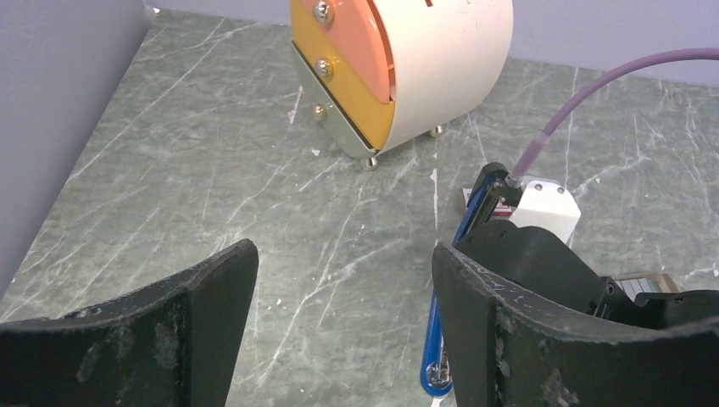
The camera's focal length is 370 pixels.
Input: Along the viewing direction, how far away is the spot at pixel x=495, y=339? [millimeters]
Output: About 83 millimeters from the camera.
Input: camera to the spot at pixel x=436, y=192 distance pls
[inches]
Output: The camera is 20.9 inches from the spot at pixel x=436, y=192.
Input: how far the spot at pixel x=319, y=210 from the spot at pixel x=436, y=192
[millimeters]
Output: ~171 millimeters
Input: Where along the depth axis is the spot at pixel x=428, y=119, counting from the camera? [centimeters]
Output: Somewhere near 43.5 centimeters.
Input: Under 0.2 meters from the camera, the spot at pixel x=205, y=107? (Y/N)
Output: N
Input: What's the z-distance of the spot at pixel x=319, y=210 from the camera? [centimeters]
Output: Approximately 50.1 centimeters.
